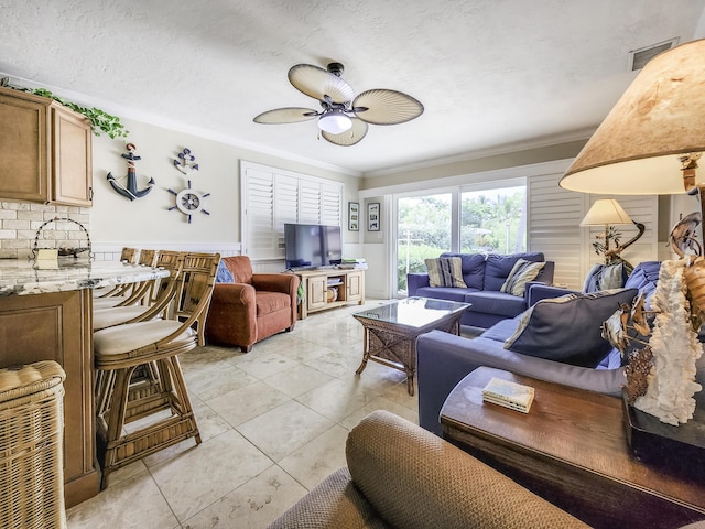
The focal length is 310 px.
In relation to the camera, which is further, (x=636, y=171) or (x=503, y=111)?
(x=503, y=111)

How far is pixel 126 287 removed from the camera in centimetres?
262

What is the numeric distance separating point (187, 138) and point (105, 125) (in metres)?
0.87

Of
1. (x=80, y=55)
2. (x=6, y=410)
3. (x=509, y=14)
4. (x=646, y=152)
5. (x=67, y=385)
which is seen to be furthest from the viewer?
(x=80, y=55)

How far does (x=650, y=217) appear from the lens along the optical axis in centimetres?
352

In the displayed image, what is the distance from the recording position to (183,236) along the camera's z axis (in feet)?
12.1

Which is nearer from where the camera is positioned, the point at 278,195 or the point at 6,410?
the point at 6,410

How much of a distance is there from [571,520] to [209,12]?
266 centimetres

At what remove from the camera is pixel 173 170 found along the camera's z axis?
11.7ft

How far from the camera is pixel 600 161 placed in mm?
588

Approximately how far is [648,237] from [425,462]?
4406 millimetres

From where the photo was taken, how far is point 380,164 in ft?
17.9

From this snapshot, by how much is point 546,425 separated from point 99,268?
83.0 inches

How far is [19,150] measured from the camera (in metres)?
2.37

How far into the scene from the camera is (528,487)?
0.77 meters

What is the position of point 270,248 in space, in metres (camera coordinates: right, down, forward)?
(-1.21, -0.24, 4.58)

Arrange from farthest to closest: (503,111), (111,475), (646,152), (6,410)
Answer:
1. (503,111)
2. (111,475)
3. (6,410)
4. (646,152)

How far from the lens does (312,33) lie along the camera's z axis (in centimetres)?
205

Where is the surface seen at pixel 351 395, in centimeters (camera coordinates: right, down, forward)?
(0, 91, 216)

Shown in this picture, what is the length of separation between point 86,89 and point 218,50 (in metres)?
1.56

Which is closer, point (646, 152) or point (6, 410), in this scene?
point (646, 152)

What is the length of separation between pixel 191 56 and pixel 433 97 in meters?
2.08

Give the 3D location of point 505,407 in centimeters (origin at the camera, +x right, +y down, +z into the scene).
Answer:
(44, 41, 89)
